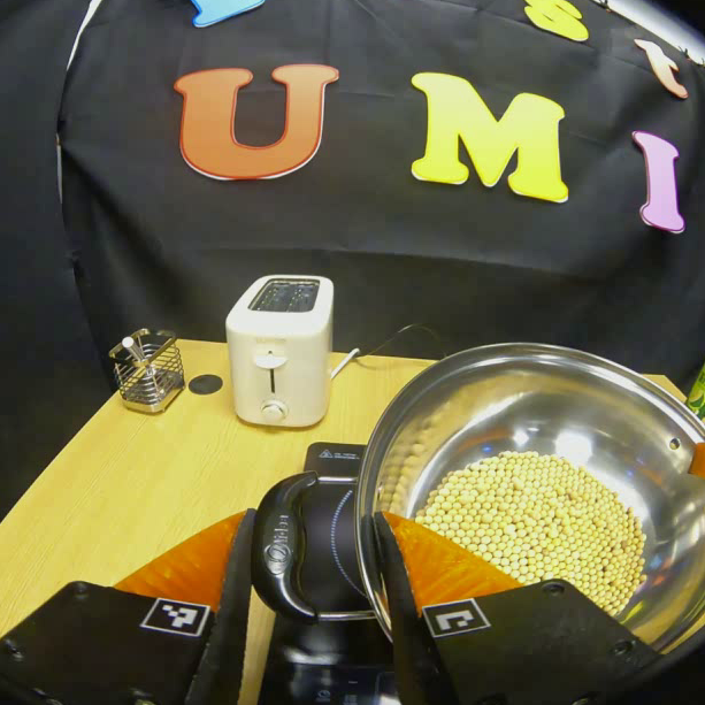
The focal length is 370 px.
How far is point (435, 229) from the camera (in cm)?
63.5
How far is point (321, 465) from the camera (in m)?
0.346
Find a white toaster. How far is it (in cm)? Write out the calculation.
Pixel: (281, 312)
Endpoints: (228, 348), (329, 352)
Size in the image = √((329 - 228)² + (352 - 348)²) = 101 px
True size ≈ 11.5 cm
Distance = focal length × true size / size in the image = 370 × 11.5 / 101 = 42.1 cm
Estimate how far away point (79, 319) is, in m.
0.628
